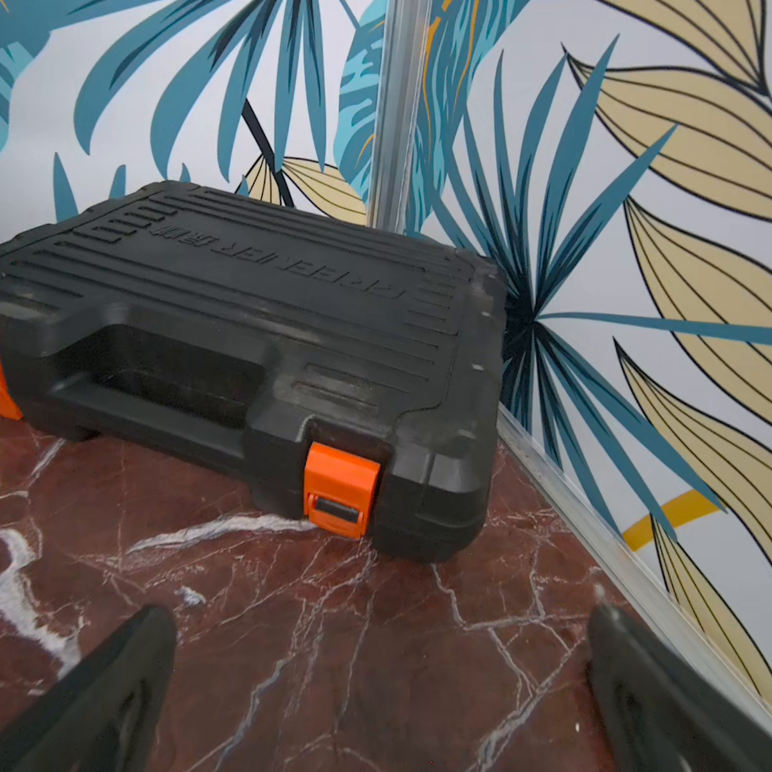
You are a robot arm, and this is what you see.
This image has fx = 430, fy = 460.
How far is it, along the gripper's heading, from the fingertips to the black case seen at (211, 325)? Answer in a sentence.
Depth-wise, along the approach, the black case seen at (211, 325) lies in front of the fingers by 18.7 cm.
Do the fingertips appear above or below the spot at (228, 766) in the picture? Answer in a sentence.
In the picture, the fingertips are above the spot at (228, 766).
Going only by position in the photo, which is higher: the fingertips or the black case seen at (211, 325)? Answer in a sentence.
The black case seen at (211, 325) is higher in the photo.
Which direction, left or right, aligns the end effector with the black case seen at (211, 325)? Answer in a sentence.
In the photo, the black case seen at (211, 325) is found to the left of the gripper.
